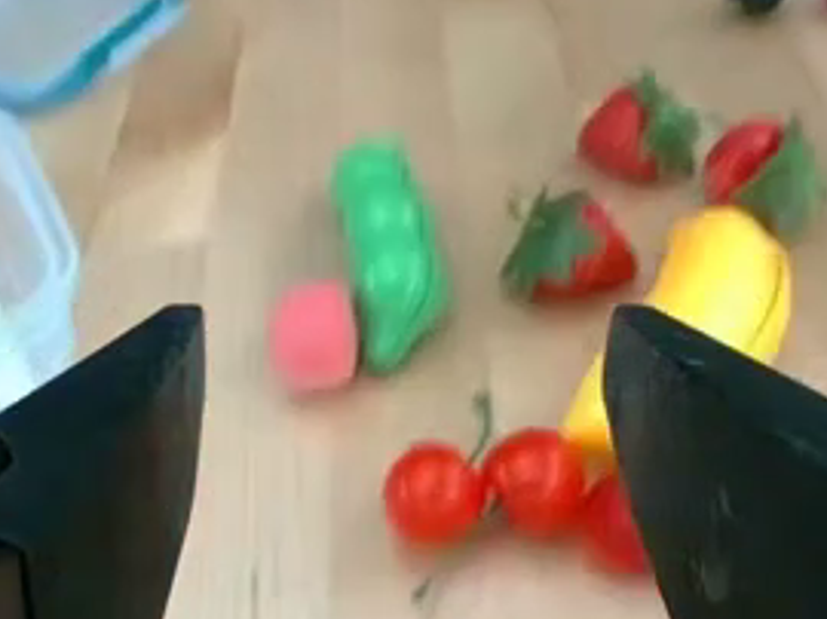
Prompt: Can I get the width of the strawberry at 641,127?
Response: 3.8 cm

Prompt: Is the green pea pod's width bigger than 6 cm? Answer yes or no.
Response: no

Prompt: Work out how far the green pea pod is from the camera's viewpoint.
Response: 30.0 cm

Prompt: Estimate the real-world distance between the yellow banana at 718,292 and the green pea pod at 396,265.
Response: 9.1 cm

